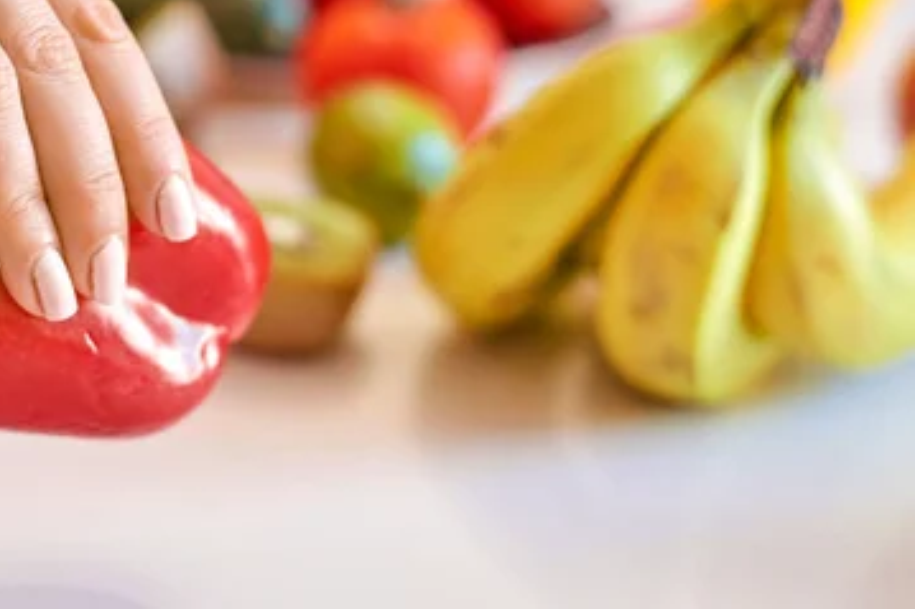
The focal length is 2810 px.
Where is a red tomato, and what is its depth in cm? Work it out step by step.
Position in the image: (406, 52)
Endpoints: (302, 42), (503, 62)
Span in the image = √((503 − 302)² + (62 − 42)²) = 202 px
True span ≈ 7.1 cm
Depth = focal length × true span ÷ span in the image = 2810 × 7.1 ÷ 202 = 98.8 cm
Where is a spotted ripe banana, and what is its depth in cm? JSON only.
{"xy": [704, 225], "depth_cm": 79.0}
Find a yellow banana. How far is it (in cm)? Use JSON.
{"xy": [577, 156], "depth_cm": 80.9}
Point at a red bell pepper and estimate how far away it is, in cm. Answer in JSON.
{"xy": [19, 347], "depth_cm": 71.8}
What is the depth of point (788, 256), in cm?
79.6
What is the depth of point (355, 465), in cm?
80.0
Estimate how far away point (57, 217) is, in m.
0.706
